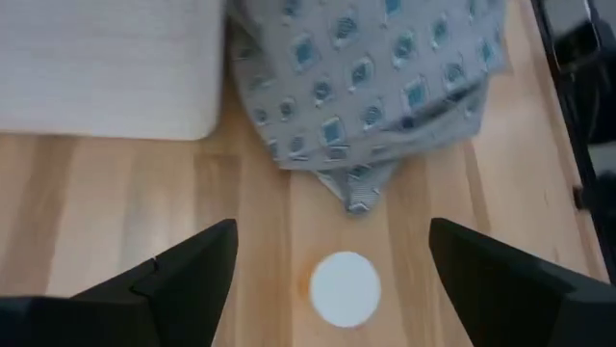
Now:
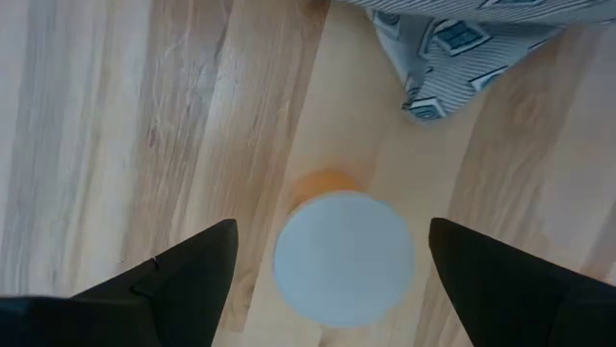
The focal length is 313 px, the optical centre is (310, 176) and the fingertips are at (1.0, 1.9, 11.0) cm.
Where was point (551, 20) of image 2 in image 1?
[393, 157]
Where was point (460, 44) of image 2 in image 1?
[362, 174]
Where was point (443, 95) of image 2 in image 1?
[363, 199]
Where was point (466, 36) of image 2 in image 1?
[362, 170]
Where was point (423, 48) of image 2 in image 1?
[344, 180]
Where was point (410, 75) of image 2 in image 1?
[343, 194]
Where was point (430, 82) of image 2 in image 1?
[354, 195]
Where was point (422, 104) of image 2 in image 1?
[354, 206]
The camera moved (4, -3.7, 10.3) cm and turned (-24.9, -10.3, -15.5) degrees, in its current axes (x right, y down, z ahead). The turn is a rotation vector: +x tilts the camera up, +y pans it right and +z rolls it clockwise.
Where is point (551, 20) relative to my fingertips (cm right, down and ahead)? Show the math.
Same point in image 1: (393, 157)
Lens distortion: small
With the camera's turn undone = (393, 157) rotated by (24.9, 10.3, 15.5) degrees = (495, 39)
Parallax in x = 495 - 551 = -56 px
Pixels from centre = 495 - 310 = 185 px
Depth = (focal length * move right - pixels from centre * move ahead) / parallax = (313 * 4 - 185 * 10.3) / (-56) = (1252 - 1905.5) / (-56) = -653.5 / (-56) = 11.7 cm
Right of the camera ~ 9.1 cm
Down from the camera ~ -5.9 cm
From the fingertips = (right, down, depth) - fingertips = (9.1, -5.9, 11.7) - (1.0, 1.9, 11.0) = (8.1, -7.8, 0.7) cm
Would closing now pinch that exact spot? no
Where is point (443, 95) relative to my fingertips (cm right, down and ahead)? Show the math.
Same point in image 1: (363, 199)
Lens distortion: small
With the camera's turn undone = (363, 199) rotated by (24.9, 10.3, 15.5) degrees = (439, 81)
Parallax in y = 81 - 95 = -14 px
Pixels from centre = 81 - 176 = -95 px
Depth = (focal length * move down - pixels from centre * move ahead) / parallax = (313 * (-3.7) - (-95) * 10.3) / (-14) = (-1158.1 - (-978.5)) / (-14) = -179.6 / (-14) = 12.8 cm
Right of the camera = (x - centre x) * depth / focal length = (443 - 310) * 12.8 / 313 = 5.4 cm
Down from the camera = (y - centre y) * depth / focal length = (95 - 176) * 12.8 / 313 = -3.3 cm
From the fingertips = (right, down, depth) - fingertips = (5.4, -3.3, 12.8) - (1.0, 1.9, 11.0) = (4.4, -5.2, 1.8) cm
Would closing now pinch that exact spot? no
